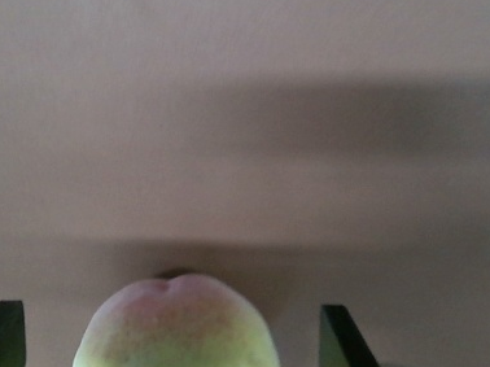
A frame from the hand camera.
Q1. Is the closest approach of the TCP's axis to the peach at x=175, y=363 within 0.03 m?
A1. Yes.

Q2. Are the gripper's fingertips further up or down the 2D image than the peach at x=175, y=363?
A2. Up.

